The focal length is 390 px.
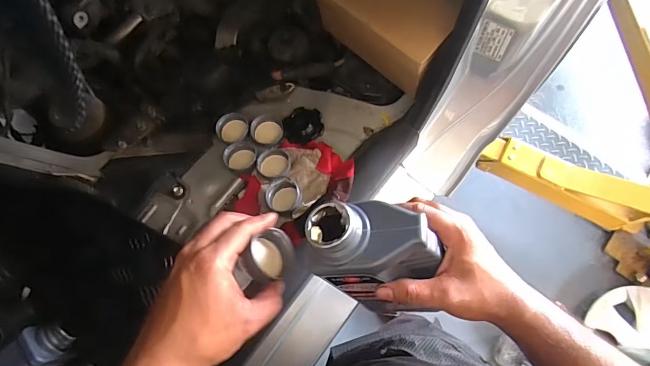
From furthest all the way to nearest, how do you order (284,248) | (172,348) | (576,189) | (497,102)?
(576,189), (497,102), (284,248), (172,348)

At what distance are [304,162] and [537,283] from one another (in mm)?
1176

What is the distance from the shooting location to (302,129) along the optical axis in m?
0.612

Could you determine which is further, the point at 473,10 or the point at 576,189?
the point at 576,189

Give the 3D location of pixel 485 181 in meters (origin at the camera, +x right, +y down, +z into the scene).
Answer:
(0.564, -0.007, 1.377)

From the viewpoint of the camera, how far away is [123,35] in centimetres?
74.6

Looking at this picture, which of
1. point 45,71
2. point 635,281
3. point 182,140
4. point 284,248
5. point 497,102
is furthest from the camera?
point 635,281

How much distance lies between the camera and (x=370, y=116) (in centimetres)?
62.7

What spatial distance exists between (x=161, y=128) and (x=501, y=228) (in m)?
1.192

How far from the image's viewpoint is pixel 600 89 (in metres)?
1.665

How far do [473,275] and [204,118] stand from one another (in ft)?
1.555

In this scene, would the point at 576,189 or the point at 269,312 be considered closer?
the point at 269,312

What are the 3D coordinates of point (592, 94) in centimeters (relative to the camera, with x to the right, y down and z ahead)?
(115.9, -38.1, 169.5)

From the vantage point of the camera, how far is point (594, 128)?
1.684 metres

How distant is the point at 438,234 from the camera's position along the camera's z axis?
35.7cm

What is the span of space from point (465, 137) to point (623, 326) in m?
1.144

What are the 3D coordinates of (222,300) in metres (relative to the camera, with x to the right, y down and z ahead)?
(-0.081, 0.092, 0.308)

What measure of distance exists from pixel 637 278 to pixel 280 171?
136.9 centimetres

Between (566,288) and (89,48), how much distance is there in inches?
61.85

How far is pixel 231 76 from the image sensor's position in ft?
2.135

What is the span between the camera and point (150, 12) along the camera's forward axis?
2.429 feet

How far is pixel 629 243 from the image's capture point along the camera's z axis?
1.346 m

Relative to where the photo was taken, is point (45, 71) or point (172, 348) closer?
point (172, 348)
